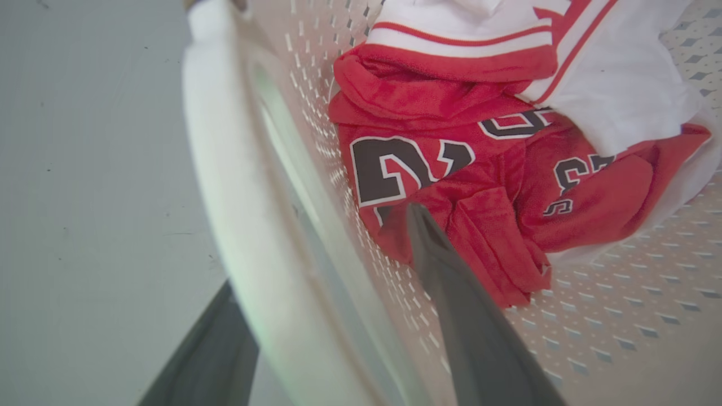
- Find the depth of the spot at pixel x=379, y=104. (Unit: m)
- It's about 0.171 metres away.
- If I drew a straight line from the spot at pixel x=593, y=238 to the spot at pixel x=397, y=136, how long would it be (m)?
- Estimated: 0.161 metres.
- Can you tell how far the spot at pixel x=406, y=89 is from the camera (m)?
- Approximately 0.176 metres.
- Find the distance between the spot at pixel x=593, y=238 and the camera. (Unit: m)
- Its depth is about 0.194 metres.
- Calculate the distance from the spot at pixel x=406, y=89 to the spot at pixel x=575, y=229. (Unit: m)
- About 0.156 metres.
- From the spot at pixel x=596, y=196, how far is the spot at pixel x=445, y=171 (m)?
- They're about 0.113 metres apart.
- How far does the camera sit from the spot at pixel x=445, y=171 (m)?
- Looks like 0.186 metres.
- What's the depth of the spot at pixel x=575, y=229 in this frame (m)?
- Looks like 0.194 metres.
